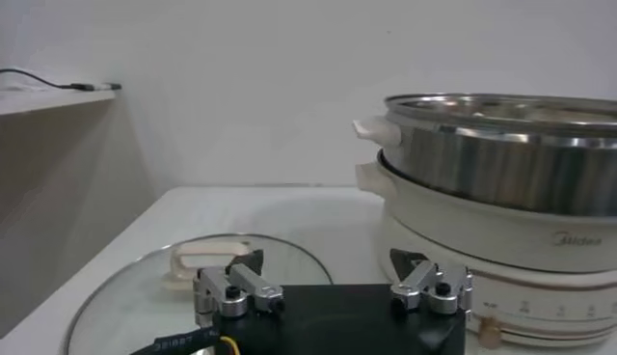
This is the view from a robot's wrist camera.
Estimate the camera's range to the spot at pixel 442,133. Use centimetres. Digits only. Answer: 28.4
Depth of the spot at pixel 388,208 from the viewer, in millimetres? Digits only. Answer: 387
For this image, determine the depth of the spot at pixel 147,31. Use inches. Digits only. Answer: 23.8
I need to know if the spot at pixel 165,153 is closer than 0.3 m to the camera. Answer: No.
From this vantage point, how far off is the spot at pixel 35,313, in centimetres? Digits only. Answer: 34.5
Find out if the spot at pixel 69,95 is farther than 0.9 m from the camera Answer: No.
